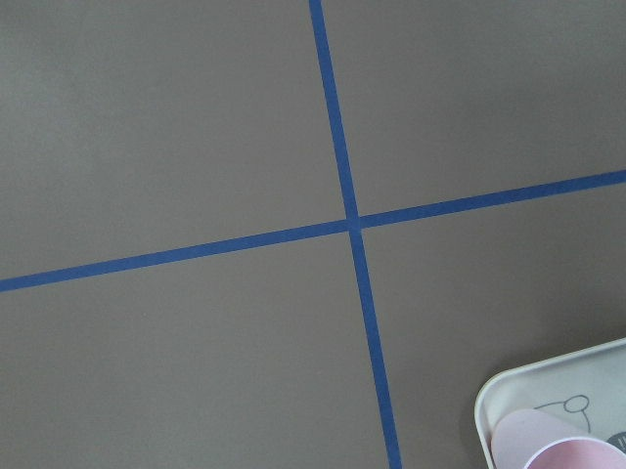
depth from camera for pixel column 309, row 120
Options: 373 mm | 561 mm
373 mm

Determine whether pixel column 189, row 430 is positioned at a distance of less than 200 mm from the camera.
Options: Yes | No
No

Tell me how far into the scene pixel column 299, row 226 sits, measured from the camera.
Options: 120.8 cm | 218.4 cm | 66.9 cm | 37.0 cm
37.0 cm

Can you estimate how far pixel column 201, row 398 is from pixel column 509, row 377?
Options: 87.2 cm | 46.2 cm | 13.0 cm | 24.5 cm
24.5 cm

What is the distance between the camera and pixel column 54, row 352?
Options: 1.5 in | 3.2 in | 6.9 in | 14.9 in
14.9 in

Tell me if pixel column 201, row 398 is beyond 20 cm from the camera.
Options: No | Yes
Yes

